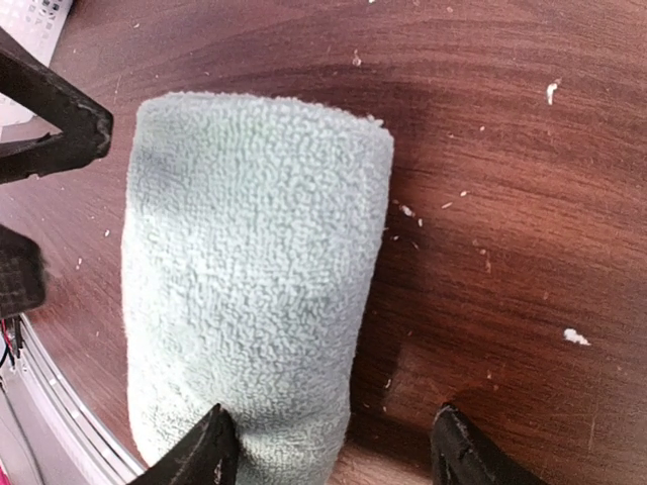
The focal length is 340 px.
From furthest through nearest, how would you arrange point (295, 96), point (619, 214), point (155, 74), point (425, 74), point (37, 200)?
point (37, 200) > point (155, 74) > point (295, 96) > point (425, 74) > point (619, 214)

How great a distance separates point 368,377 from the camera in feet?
0.34

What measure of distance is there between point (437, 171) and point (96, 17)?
0.988 feet

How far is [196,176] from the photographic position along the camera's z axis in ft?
0.24

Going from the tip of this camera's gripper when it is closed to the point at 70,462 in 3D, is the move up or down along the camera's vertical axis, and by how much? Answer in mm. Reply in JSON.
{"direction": "down", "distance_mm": 201}

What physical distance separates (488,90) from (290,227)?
68mm

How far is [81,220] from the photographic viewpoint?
0.19 meters

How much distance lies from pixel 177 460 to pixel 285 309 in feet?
0.15

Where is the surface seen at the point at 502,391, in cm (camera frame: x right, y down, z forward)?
(5.1, 4.4, 8.4)

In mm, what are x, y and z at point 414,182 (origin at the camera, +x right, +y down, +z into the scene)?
(25, -17, 96)

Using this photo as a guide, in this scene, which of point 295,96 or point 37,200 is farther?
point 37,200

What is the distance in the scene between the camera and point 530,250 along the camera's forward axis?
0.267 ft

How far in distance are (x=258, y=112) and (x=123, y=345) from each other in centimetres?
17.0

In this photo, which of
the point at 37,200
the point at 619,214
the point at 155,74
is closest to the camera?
the point at 619,214

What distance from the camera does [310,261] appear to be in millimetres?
75

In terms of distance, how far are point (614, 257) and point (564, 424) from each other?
5.1cm

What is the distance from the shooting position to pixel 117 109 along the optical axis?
0.553 feet

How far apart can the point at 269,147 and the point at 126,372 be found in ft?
0.58

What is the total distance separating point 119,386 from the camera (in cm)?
17.8

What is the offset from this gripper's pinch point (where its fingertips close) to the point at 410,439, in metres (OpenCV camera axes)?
(0.025, 0.010, 0.005)

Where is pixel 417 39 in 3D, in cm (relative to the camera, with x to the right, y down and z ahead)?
(2.8, -6.3, 9.3)

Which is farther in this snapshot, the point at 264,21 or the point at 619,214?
the point at 264,21

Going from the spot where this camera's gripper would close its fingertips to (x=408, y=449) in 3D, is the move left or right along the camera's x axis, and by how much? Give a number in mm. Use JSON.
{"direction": "right", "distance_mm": 25}

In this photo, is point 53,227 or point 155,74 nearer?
point 155,74

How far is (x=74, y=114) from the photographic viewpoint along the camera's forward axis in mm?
76

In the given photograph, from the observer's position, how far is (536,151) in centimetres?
8.0

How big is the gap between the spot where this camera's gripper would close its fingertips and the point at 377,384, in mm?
19
